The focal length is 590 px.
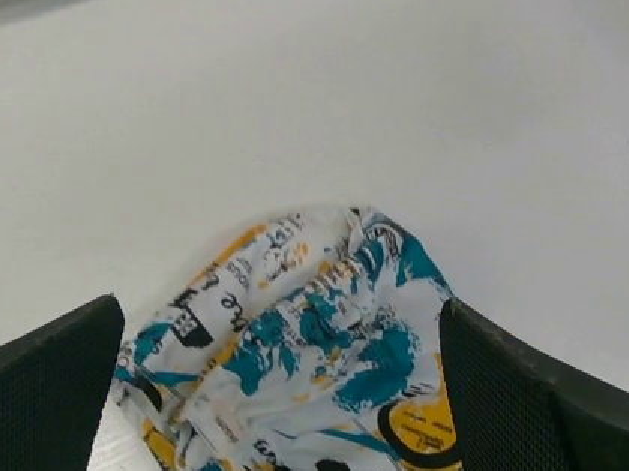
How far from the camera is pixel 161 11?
1.653 ft

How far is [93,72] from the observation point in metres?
0.474

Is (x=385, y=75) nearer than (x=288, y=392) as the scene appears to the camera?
No

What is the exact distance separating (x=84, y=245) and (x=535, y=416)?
1.314 feet

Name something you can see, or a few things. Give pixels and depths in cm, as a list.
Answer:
- shorts (316, 432): 40.3 cm

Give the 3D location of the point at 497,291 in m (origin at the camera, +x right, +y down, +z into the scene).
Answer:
(0.154, 0.048, 0.499)

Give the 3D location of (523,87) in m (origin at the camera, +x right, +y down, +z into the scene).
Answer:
(0.199, -0.141, 0.567)

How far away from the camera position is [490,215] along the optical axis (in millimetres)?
518

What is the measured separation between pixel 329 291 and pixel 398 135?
176 millimetres

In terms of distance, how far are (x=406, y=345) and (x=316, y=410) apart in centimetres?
7.7

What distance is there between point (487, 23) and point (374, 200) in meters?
0.229

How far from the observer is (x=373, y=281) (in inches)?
17.50

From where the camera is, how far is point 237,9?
1.708 feet

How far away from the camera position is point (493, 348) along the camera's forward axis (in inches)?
4.33

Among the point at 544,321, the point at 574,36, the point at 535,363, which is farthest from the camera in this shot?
the point at 574,36

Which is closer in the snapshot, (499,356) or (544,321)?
(499,356)

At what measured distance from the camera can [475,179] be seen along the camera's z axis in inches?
20.69

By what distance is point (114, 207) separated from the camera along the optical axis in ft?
1.465
